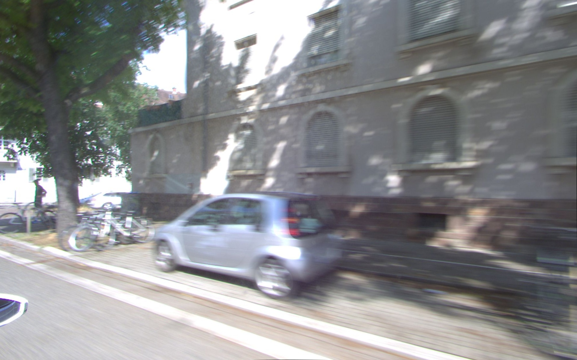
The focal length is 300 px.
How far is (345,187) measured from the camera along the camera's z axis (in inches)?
339

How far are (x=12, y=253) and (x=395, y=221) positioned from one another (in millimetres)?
9618

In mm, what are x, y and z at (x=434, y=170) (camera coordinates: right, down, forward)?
(3597, -363, 7292)

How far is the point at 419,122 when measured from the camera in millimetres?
7655

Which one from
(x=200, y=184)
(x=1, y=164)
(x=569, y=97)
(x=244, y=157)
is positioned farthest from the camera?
(x=1, y=164)

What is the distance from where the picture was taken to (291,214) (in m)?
4.24

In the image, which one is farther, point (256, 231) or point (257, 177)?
point (257, 177)

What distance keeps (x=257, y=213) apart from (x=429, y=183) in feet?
15.6

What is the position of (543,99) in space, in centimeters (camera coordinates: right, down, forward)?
(538, -175, 624)

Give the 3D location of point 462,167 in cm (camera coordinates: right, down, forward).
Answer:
(409, -42, 694)

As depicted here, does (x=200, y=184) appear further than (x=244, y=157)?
Yes

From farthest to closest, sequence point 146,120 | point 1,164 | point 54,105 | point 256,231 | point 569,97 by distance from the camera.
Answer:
point 1,164 → point 146,120 → point 54,105 → point 569,97 → point 256,231

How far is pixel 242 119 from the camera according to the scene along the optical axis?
10.6 meters

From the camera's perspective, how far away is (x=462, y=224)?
692 cm

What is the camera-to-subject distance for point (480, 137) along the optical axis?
684cm

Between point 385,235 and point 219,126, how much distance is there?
7160 mm

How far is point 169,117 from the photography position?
43.0 ft

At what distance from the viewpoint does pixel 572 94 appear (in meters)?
6.09

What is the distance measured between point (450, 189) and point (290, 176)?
460 cm

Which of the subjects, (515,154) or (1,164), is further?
(1,164)

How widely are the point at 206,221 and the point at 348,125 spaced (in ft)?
16.5

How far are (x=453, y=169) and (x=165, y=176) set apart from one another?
11.0 m

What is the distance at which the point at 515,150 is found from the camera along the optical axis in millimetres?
6479
